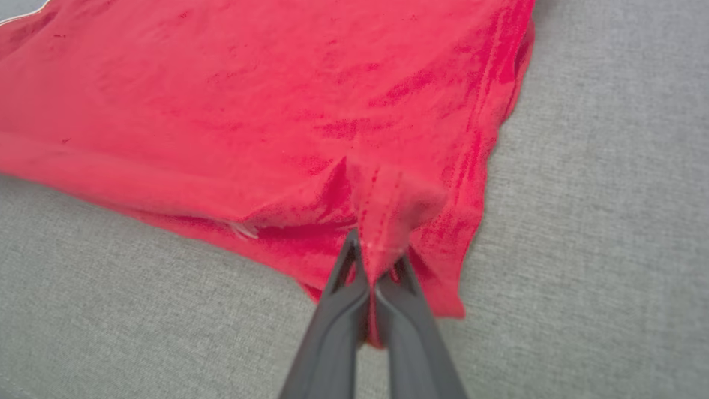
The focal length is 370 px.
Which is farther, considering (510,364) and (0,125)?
(0,125)

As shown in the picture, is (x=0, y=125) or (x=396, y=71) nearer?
(x=396, y=71)

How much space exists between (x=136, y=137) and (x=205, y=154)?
5.0 centimetres

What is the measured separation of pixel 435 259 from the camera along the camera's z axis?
5.89 inches

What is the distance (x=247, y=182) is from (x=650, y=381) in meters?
0.188

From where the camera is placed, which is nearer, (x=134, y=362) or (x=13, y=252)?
(x=134, y=362)

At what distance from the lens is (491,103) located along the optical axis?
0.180 m

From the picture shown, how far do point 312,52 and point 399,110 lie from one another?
7.5cm

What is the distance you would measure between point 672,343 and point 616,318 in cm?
2.1

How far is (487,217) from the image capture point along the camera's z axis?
0.159 metres

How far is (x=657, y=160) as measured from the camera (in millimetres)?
158

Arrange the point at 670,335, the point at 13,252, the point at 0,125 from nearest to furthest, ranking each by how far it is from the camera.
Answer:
the point at 670,335
the point at 13,252
the point at 0,125

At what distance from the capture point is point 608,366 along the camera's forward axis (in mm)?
126

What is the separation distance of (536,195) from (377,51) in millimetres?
124

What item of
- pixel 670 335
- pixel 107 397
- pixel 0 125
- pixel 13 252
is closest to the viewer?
pixel 670 335

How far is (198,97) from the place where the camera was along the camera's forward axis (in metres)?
0.224

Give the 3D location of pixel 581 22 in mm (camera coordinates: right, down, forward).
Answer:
(131, -103, 209)

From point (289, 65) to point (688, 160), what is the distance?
8.31 inches

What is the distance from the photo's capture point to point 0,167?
0.222 m

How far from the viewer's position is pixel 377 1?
0.248 metres

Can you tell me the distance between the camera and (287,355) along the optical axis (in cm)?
15.2

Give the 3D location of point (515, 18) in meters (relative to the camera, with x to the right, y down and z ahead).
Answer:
(0.083, -0.094, 0.189)

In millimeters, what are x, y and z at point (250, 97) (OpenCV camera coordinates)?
(-60, -59, 217)
